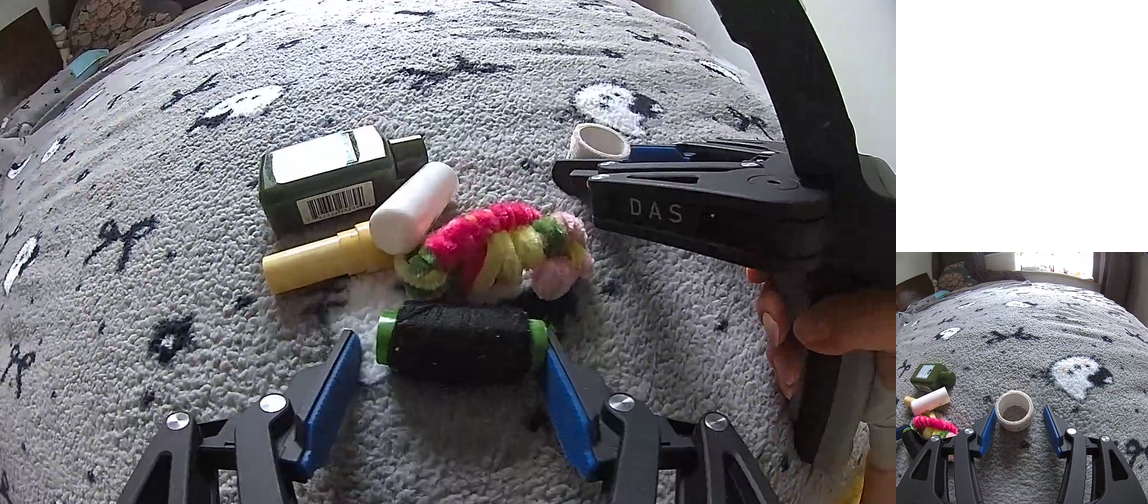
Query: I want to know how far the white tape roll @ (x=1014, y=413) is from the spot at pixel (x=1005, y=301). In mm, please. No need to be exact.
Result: 396 mm
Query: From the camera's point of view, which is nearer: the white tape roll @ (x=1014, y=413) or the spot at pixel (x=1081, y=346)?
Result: the white tape roll @ (x=1014, y=413)
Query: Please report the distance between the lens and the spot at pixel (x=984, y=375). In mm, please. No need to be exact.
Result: 154 mm
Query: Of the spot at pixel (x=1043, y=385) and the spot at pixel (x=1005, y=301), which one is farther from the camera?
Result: the spot at pixel (x=1005, y=301)
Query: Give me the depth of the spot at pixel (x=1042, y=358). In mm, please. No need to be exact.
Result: 166 mm
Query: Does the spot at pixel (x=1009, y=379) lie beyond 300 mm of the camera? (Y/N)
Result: N
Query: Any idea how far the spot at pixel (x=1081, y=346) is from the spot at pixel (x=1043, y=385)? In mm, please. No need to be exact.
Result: 109 mm
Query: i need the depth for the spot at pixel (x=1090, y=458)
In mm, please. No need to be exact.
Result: 82 mm
